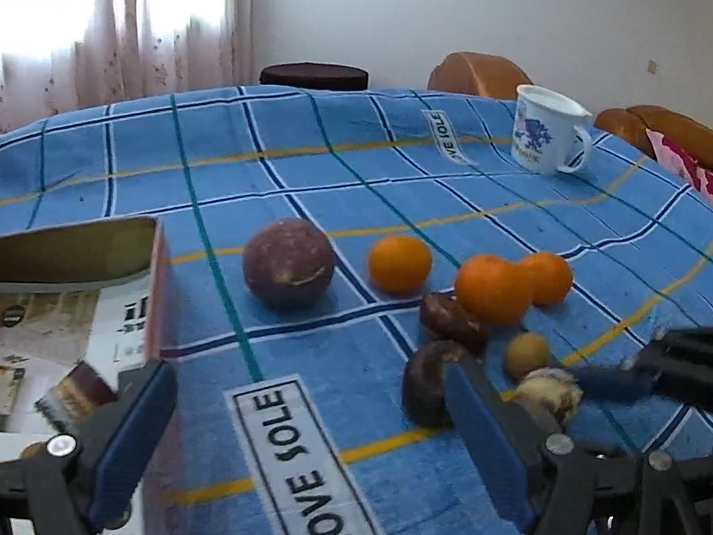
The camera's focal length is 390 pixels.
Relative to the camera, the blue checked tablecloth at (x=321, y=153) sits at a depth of 16.1 inches.
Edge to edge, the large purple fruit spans 1.9 inches.
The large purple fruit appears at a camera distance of 7.8 inches.
